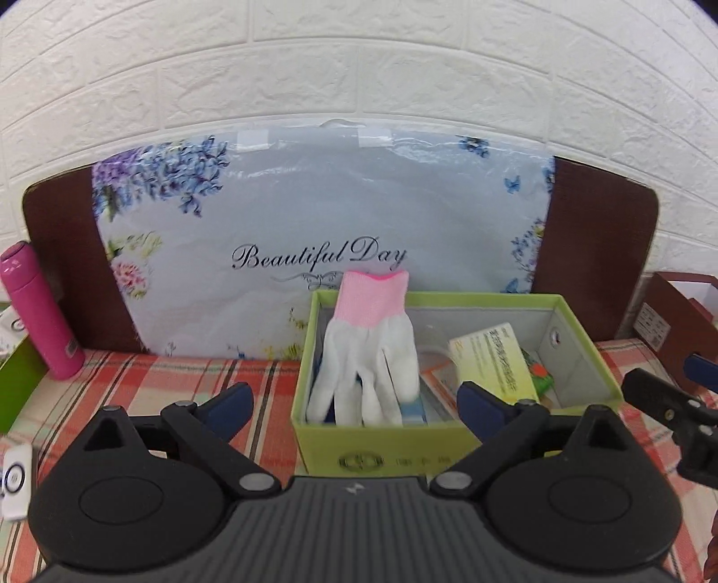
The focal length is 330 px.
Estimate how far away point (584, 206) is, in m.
0.300
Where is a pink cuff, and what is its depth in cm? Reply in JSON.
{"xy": [372, 300], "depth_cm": 31.2}
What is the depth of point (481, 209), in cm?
30.3
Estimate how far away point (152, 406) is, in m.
0.311
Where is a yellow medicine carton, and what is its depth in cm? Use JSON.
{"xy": [492, 361], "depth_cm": 29.2}
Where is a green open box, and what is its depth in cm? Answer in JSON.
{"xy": [579, 332], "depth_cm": 28.8}
